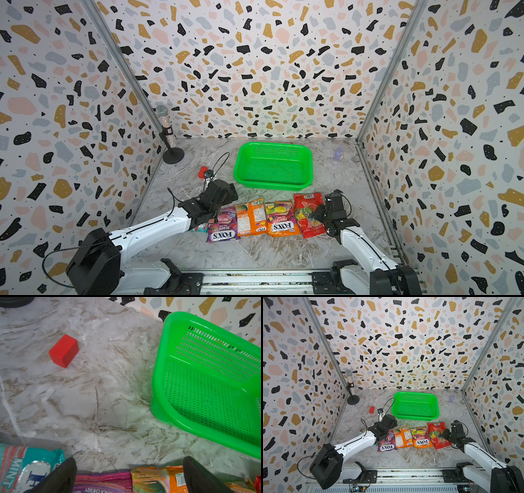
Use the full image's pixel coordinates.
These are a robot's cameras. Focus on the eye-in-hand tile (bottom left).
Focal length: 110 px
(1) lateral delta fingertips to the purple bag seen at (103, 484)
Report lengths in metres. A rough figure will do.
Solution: 0.04 to the left
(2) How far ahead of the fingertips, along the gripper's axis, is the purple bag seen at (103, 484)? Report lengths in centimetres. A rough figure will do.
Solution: 4
